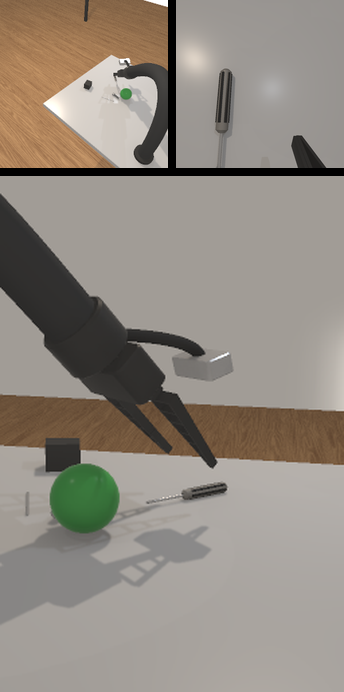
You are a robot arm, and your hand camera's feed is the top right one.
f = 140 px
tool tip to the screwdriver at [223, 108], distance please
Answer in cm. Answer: The screwdriver at [223, 108] is 5.3 centimetres away.
